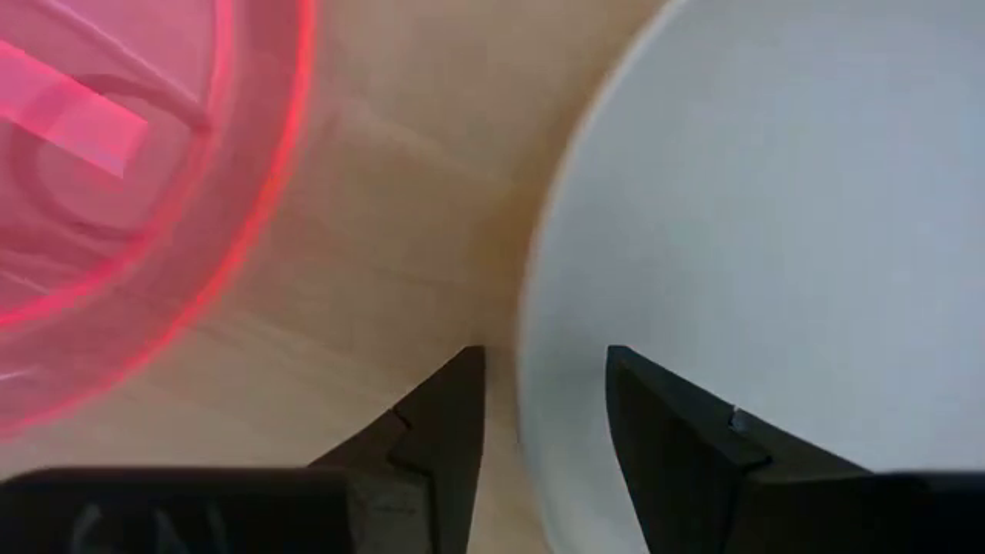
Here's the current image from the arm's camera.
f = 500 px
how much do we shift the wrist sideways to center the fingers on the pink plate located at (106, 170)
left by 7.4 cm
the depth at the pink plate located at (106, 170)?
about 8.2 cm
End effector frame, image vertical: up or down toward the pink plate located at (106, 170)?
up
